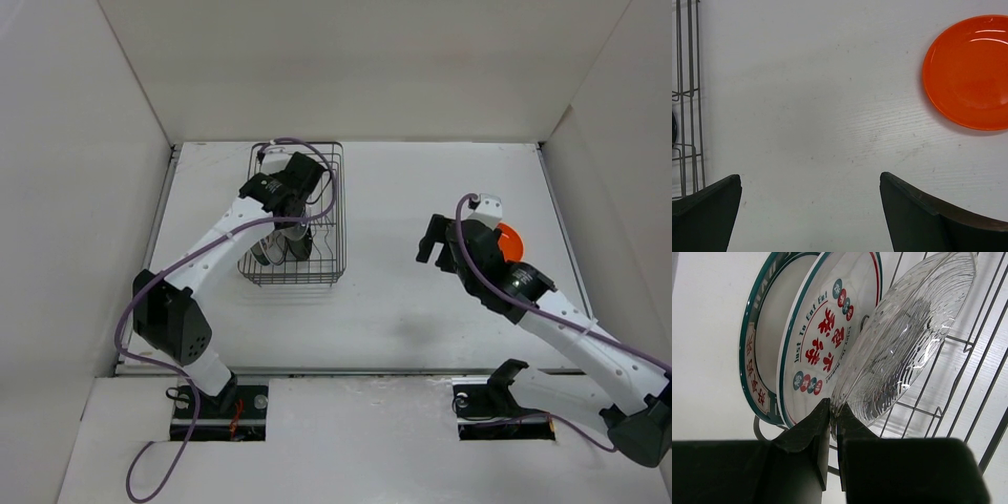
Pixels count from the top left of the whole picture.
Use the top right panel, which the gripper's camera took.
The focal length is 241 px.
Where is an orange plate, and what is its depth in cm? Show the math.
Location: (971, 71)
Endpoints: (966, 19), (966, 127)
Size in the image = 127 - 19 = 108 px
Real size ≈ 14.2 cm
Distance = focal length · real size / size in the image = 241 · 14.2 / 108 = 31.7 cm
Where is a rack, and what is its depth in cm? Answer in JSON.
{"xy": [680, 92], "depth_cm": 42.2}
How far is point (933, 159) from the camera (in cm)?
31.0
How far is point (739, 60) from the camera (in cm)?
40.3
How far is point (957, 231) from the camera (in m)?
0.07
